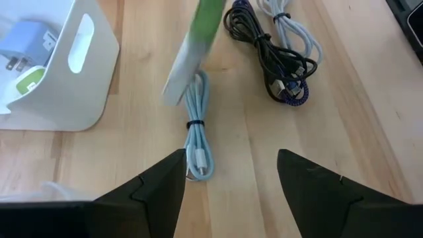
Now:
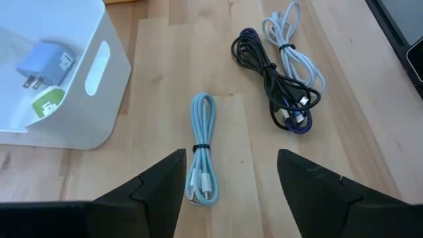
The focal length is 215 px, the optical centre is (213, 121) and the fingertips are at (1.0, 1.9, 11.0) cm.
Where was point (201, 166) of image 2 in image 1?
[195, 142]
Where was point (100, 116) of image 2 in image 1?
[89, 96]
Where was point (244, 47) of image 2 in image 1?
[237, 19]
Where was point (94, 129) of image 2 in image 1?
[84, 110]
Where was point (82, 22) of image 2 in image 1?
out of view
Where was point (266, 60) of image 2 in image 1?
[260, 31]
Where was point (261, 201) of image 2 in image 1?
[258, 177]
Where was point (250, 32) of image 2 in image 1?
[243, 2]
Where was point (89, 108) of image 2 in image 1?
[75, 87]
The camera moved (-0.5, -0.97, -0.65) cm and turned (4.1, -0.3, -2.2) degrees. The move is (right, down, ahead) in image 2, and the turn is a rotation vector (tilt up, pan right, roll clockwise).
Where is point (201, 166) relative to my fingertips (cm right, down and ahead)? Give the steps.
Same point in image 1: (195, 142)
Lens distortion: small
Without the rotation = (195, 142) rotated by (-4.1, 0.3, 2.2) degrees = (195, 157)
Shift in y = 157 − 166 = -9 px, too small to triangulate
Depth by eye ≈ 20.1 cm
Right of the camera = (x − centre x) × depth / focal length = (201 − 213) × 20.1 / 215 = -1.1 cm
Down from the camera = (y − centre y) × depth / focal length = (166 − 121) × 20.1 / 215 = 4.2 cm
Offset = (right, down, depth) − fingertips = (-1.1, 4.2, 20.1) − (1.0, 1.9, 11.0) = (-2.1, 2.3, 9.1) cm
Between the fingers? no
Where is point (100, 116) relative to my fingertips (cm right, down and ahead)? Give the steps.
Same point in image 1: (89, 96)
Lens distortion: small
Without the rotation = (89, 96) rotated by (-4.1, 0.3, 2.2) degrees = (92, 107)
Shift in y = 107 − 116 = -9 px, too small to triangulate
Depth by eye ≈ 21.1 cm
Right of the camera = (x − centre x) × depth / focal length = (100 − 213) × 21.1 / 215 = -11.1 cm
Down from the camera = (y − centre y) × depth / focal length = (116 − 121) × 21.1 / 215 = -0.5 cm
Offset = (right, down, depth) − fingertips = (-11.1, -0.5, 21.1) − (1.0, 1.9, 11.0) = (-12.1, -2.4, 10.1) cm
Between the fingers? no
